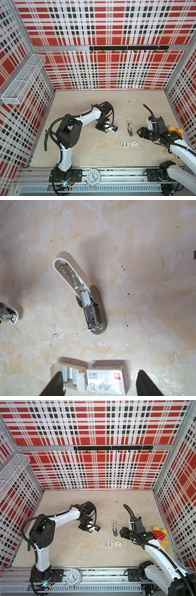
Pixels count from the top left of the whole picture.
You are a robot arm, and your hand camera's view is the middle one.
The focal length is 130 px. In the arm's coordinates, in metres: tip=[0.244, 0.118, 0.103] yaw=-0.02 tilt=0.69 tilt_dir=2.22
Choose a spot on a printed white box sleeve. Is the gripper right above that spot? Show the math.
Printed white box sleeve: at (106, 381)
Spot straight below the gripper: (129, 348)
Error right in the image ~ -0.029 m
Error up in the image ~ -0.042 m
Image right, in the arm's axes = (cos(yaw), sin(yaw)) = (cos(-0.02), sin(-0.02)) = (1.000, -0.020)
Image up, in the arm's axes = (-sin(yaw), cos(yaw)) = (0.020, 1.000)
Move = error right * image right + error up * image up = -0.029 * (1.000, -0.020) + (-0.042) * (0.020, 1.000) = (-0.030, -0.041) m
New position = tip + move = (0.244, 0.118) + (-0.030, -0.041) = (0.214, 0.077) m
Distance to move = sqrt((-0.030)**2 + (-0.041)**2) = 0.051 m
Lined up (within 0.02 m)? 0.051 >= 0.02, so no
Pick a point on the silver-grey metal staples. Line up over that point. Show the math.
Silver-grey metal staples: at (68, 371)
Spot straight below the gripper: (129, 348)
Error right in the image ~ -0.106 m
Error up in the image ~ -0.047 m
Image right, in the arm's axes = (cos(yaw), sin(yaw)) = (cos(-0.02), sin(-0.02)) = (1.000, -0.020)
Image up, in the arm's axes = (-sin(yaw), cos(yaw)) = (0.020, 1.000)
Move = error right * image right + error up * image up = -0.106 * (1.000, -0.020) + (-0.047) * (0.020, 1.000) = (-0.107, -0.045) m
New position = tip + move = (0.244, 0.118) + (-0.107, -0.045) = (0.137, 0.073) m
Distance to move = sqrt((-0.107)**2 + (-0.045)**2) = 0.116 m
Already lined up (within 0.02 m)? 0.116 >= 0.02, so no
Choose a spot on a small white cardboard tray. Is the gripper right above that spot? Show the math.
Small white cardboard tray: at (54, 367)
Spot straight below the gripper: (129, 348)
Error right in the image ~ -0.125 m
Error up in the image ~ -0.040 m
Image right, in the arm's axes = (cos(yaw), sin(yaw)) = (cos(-0.02), sin(-0.02)) = (1.000, -0.020)
Image up, in the arm's axes = (-sin(yaw), cos(yaw)) = (0.020, 1.000)
Move = error right * image right + error up * image up = -0.125 * (1.000, -0.020) + (-0.040) * (0.020, 1.000) = (-0.126, -0.037) m
New position = tip + move = (0.244, 0.118) + (-0.126, -0.037) = (0.118, 0.081) m
Distance to move = sqrt((-0.126)**2 + (-0.037)**2) = 0.131 m
Lined up (within 0.02 m)? 0.131 >= 0.02, so no
